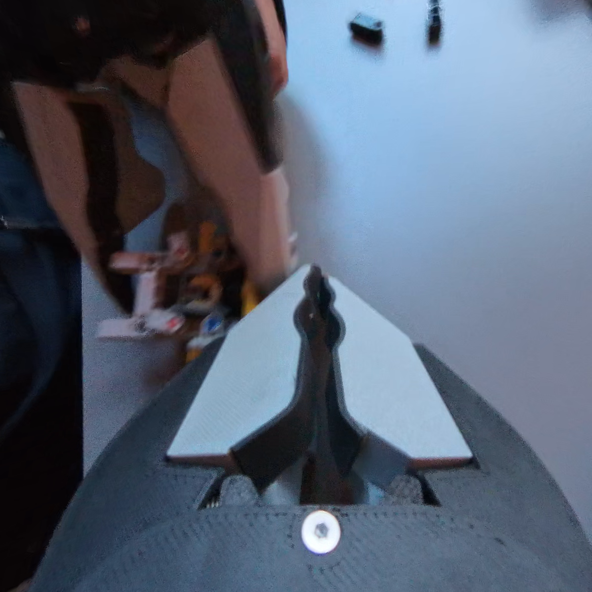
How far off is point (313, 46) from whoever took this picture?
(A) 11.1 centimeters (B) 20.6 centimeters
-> (B)
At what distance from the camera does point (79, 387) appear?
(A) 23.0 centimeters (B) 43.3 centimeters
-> (A)
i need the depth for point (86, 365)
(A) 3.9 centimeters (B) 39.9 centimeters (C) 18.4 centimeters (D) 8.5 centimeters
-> (C)
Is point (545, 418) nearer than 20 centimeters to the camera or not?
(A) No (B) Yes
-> (B)
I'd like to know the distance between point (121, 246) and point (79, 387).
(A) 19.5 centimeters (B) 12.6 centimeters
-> (B)
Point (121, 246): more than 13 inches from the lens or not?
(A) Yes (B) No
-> (B)
